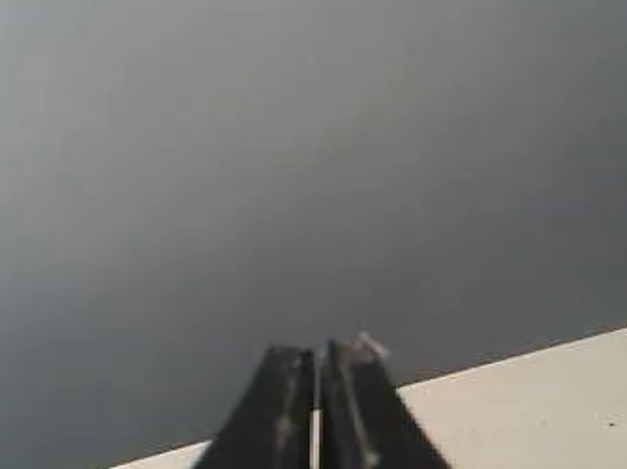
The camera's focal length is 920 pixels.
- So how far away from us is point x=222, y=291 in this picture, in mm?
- 1036 mm
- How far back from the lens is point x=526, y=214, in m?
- 1.001 m
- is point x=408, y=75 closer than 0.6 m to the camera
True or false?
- false
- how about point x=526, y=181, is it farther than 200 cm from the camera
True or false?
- false
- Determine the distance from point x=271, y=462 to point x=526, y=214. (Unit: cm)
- 94.3 cm
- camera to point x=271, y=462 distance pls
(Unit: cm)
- 8.8 cm
